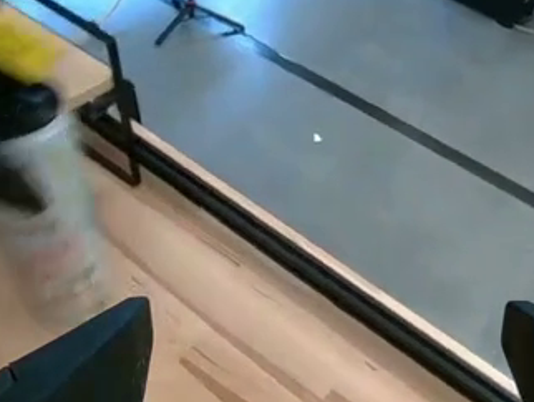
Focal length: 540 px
Q: I need the approach-axis distance from the fingertips to the silver can at [57, 236].
a: 0.745 metres b: 0.463 metres c: 0.179 metres d: 0.288 metres
A: c
Q: Is the gripper currently to the right of the silver can at [57, 236], so that it must move left?
a: No b: Yes
A: b
